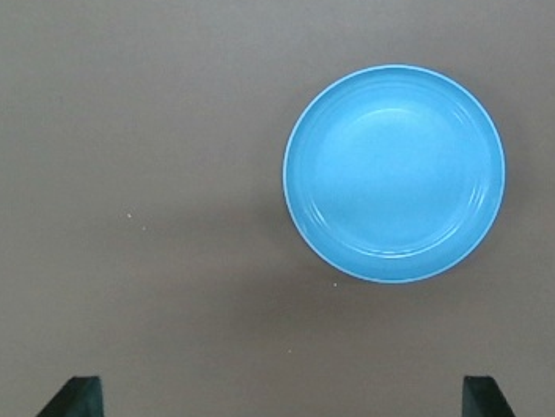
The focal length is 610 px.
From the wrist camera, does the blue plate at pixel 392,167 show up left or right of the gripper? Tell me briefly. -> Right.
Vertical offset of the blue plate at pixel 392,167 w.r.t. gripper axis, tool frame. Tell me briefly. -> That's 20 millimeters up, gripper frame.
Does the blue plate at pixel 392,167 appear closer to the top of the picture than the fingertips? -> Yes.
